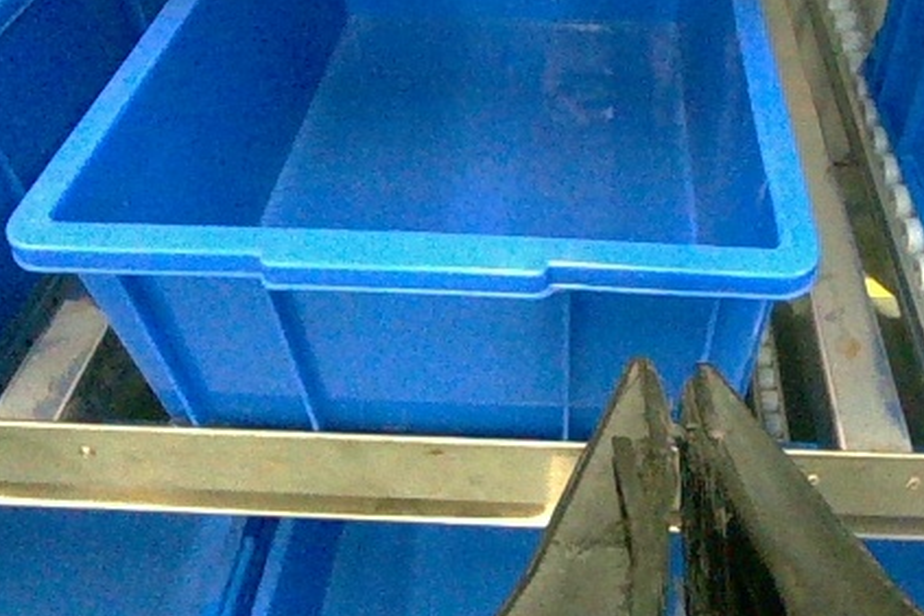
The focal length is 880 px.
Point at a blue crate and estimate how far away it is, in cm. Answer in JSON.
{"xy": [442, 151], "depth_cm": 68.1}
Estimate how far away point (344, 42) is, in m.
0.820
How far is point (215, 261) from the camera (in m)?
0.368
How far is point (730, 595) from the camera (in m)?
0.074
